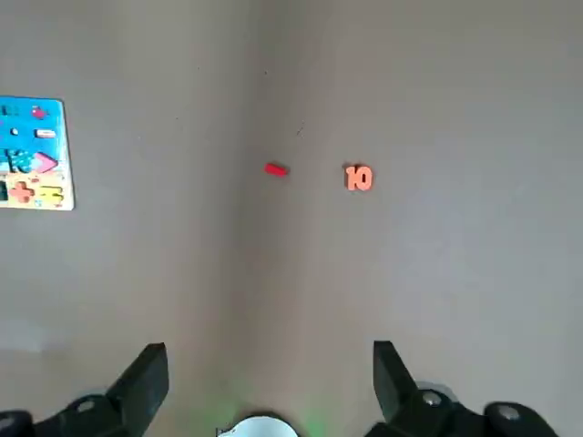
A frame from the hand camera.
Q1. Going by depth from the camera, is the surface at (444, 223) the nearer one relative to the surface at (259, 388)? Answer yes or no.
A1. yes

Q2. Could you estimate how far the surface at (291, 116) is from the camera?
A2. Close to 543mm.

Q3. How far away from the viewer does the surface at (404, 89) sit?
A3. Its depth is about 527mm.

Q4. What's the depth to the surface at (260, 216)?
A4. Looks like 589mm.

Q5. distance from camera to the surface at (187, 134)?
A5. The depth is 555mm.

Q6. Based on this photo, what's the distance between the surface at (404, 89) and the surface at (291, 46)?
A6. It comes to 180mm.

